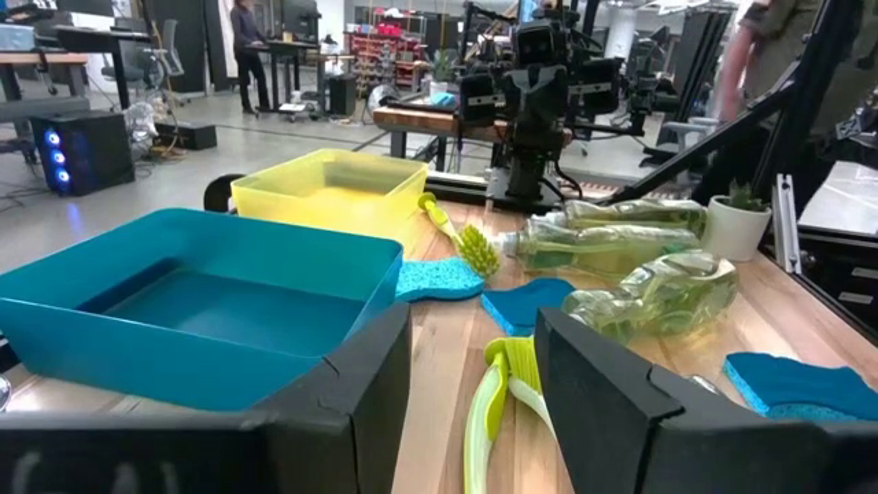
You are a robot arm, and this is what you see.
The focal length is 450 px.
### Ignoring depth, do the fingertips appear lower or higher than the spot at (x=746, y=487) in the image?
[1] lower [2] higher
[2]

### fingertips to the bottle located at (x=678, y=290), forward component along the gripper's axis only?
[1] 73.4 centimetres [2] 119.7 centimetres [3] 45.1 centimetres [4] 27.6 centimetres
[4]

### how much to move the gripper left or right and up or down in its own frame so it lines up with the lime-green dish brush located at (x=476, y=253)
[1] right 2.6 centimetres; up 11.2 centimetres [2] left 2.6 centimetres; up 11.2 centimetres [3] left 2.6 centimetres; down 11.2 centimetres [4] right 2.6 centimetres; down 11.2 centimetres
[4]

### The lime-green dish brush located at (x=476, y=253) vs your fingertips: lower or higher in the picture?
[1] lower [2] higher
[2]

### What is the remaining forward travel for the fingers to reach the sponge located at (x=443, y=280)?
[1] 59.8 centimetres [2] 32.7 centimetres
[2]

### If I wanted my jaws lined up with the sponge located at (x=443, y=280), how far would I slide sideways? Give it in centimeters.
left 0.9 centimetres

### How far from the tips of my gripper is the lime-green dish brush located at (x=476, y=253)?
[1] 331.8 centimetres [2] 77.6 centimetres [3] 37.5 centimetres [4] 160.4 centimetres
[3]

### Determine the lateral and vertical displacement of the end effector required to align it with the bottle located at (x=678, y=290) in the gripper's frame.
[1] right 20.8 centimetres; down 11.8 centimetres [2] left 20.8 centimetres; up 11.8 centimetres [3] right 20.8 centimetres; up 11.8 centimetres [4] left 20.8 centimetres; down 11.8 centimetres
[1]

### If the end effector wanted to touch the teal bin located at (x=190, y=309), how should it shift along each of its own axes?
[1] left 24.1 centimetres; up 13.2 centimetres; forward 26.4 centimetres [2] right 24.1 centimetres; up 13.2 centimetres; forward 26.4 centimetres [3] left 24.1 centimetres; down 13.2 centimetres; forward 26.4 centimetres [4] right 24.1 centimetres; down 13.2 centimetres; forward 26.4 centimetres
[3]

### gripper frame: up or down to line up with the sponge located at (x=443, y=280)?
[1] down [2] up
[1]

